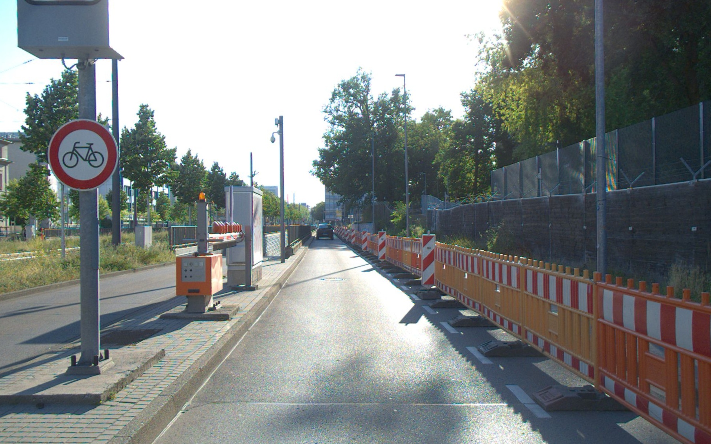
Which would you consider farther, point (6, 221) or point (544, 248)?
point (6, 221)

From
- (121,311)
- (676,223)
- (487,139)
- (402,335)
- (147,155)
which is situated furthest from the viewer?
(487,139)

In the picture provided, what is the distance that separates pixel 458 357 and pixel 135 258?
18247 mm

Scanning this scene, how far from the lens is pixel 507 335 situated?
8.83 meters

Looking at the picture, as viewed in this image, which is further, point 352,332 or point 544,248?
point 544,248

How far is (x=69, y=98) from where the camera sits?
20658 millimetres

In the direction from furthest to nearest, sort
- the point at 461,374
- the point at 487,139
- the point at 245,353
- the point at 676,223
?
the point at 487,139, the point at 676,223, the point at 245,353, the point at 461,374

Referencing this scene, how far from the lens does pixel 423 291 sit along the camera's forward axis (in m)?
13.7

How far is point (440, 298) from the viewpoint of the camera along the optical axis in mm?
13170

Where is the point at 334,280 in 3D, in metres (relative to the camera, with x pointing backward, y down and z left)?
(-17.92, 1.57, 0.58)

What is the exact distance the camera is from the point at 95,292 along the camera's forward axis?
14.6 metres

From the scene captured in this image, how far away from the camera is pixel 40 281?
14897 mm

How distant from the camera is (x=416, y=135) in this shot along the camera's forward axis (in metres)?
79.6

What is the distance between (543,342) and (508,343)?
2.35 feet

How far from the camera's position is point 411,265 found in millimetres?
18759

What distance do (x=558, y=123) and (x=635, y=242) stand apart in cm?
3407

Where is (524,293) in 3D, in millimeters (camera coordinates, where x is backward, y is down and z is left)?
(-7794, 840, -2095)

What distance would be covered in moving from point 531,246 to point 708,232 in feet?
30.7

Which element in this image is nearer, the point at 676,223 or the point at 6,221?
the point at 676,223

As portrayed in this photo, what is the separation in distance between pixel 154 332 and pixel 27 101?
14640 mm

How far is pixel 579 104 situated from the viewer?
43125mm

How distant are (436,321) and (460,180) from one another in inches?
2538

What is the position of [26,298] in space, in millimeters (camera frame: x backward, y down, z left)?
(-13098, 1507, 6806)
